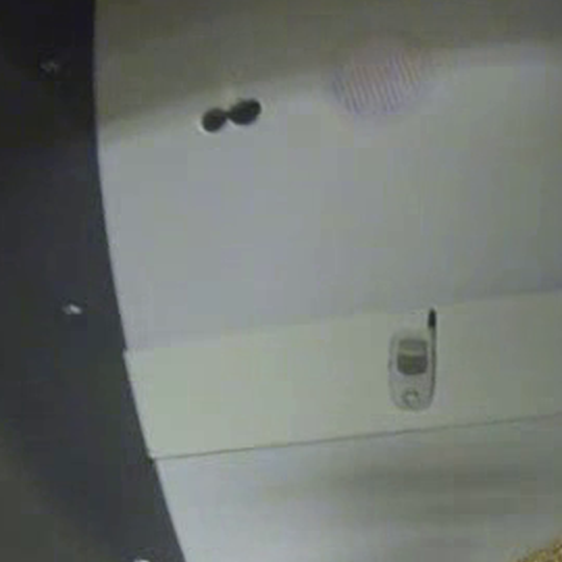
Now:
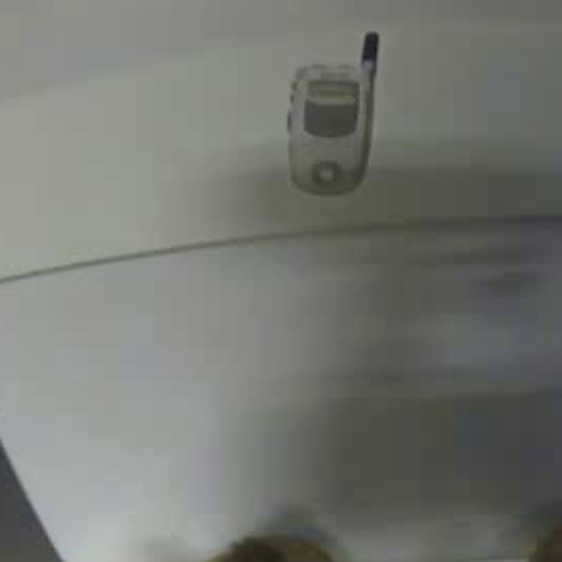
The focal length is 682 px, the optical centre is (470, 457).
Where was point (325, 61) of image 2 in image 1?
[407, 327]
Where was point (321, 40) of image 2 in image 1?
[404, 313]
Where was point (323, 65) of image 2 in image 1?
[406, 330]
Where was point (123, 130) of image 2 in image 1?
[286, 363]
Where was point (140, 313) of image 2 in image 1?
[297, 476]
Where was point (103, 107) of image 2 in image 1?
[271, 348]
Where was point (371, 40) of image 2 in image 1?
[432, 314]
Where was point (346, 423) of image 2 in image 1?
[428, 544]
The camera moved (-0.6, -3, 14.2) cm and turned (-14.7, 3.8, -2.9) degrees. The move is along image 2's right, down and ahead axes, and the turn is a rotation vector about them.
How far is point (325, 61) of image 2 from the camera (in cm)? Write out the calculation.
Match in image 1: (407, 327)
Lens distortion: too large to triangulate
Estimated depth ≈ 15.8 cm
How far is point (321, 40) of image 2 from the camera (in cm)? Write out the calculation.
Match in image 1: (404, 313)
Lens distortion: too large to triangulate
Estimated depth ≈ 15.4 cm
